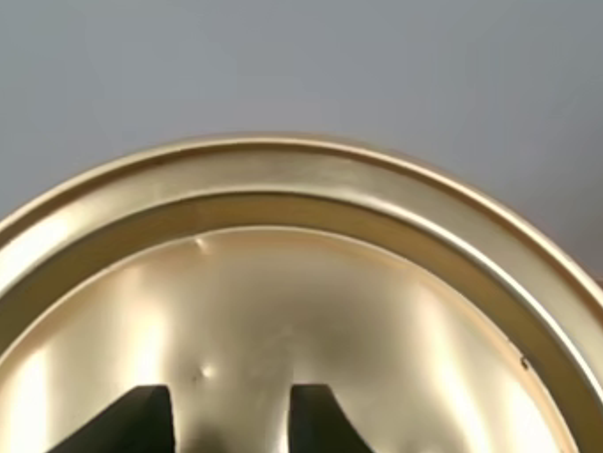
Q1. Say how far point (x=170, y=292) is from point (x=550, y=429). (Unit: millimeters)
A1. about 80 millimeters

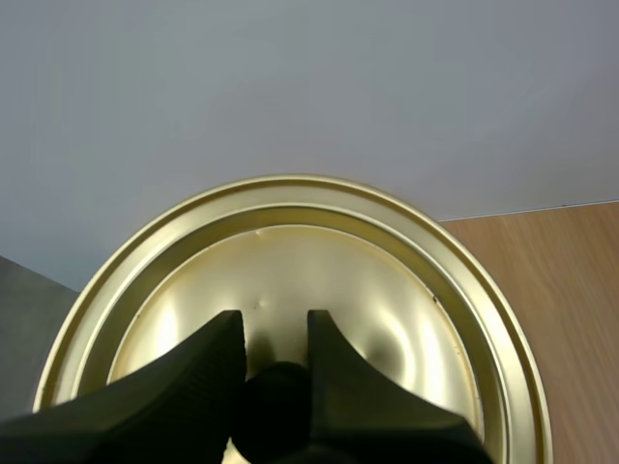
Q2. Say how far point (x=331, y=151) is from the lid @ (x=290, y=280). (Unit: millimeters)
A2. about 161 millimeters

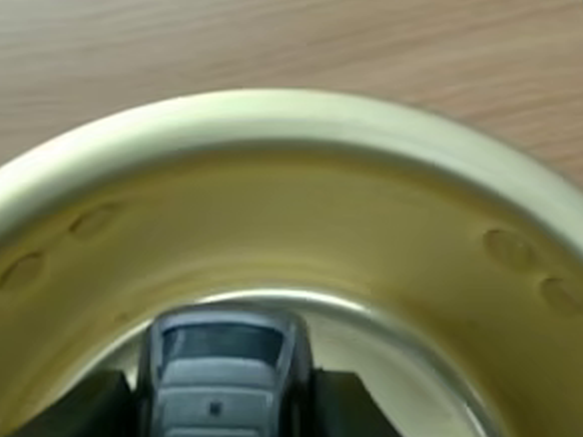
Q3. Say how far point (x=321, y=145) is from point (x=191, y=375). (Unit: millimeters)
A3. about 48 millimeters

